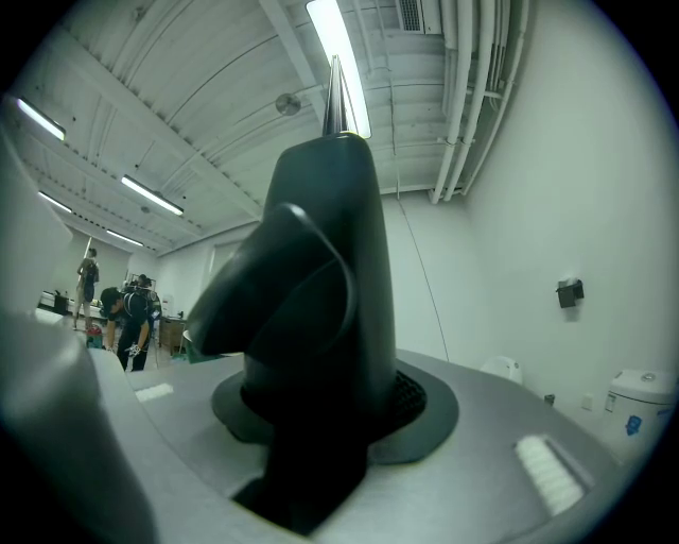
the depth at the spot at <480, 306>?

Estimated at 1.383 m.

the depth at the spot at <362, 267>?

Estimated at 0.061 m.

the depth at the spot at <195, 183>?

Estimated at 1.781 m.

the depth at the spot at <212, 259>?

Estimated at 3.077 m.

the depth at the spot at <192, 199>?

Estimated at 2.092 m.

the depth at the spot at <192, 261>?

Estimated at 3.121 m.

